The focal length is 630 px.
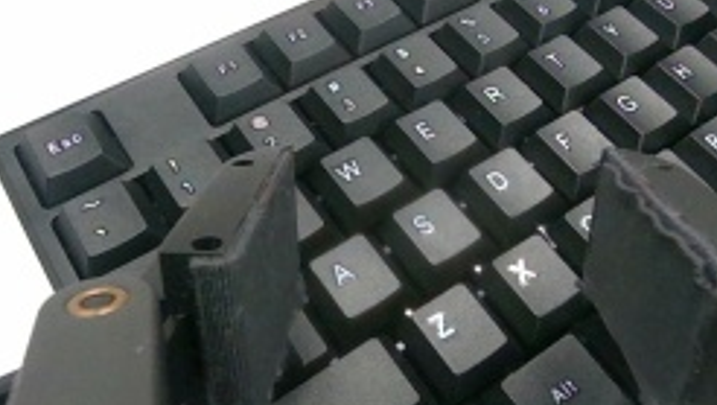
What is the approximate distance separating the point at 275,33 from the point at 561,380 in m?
0.101

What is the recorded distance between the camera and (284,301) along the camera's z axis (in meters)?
0.092

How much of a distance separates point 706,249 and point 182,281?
0.058 meters

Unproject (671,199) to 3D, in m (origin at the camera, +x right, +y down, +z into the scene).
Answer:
(0.038, 0.000, 0.074)

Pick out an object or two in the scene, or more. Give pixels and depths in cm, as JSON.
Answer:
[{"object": "keyboard", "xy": [470, 126], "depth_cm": 14.3}]

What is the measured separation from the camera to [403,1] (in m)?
0.164

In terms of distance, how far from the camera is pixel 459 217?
0.406 ft

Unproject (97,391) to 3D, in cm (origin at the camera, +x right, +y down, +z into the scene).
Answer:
(-2.4, 1.7, 5.8)

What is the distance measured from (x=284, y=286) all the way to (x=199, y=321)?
0.067ft

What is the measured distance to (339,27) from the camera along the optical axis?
0.519 ft

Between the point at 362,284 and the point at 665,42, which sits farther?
the point at 665,42

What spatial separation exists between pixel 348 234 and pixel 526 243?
3.5 centimetres

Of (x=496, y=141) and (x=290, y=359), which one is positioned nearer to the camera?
(x=290, y=359)

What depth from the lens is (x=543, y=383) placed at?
4.16 inches

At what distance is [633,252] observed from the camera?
0.080 metres

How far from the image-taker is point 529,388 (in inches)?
4.14

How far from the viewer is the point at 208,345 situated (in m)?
0.073

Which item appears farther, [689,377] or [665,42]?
[665,42]
